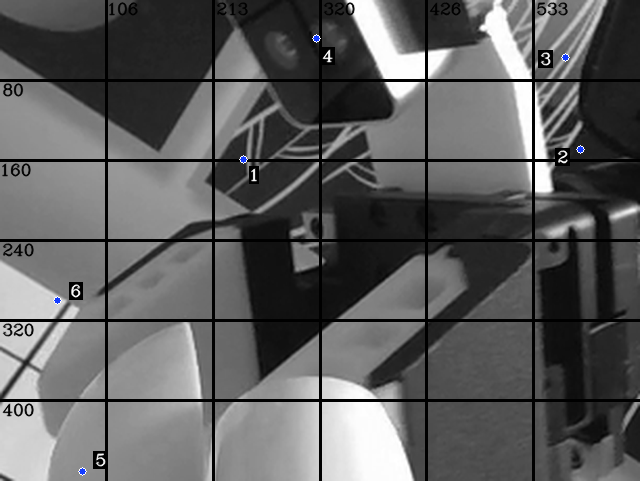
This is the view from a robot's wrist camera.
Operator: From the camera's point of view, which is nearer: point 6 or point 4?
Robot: point 4
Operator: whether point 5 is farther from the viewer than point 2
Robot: no
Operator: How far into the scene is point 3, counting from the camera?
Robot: 610 millimetres
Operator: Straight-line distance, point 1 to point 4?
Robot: 479 millimetres
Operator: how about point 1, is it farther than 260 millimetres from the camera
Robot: yes
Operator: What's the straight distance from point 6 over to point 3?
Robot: 411 millimetres
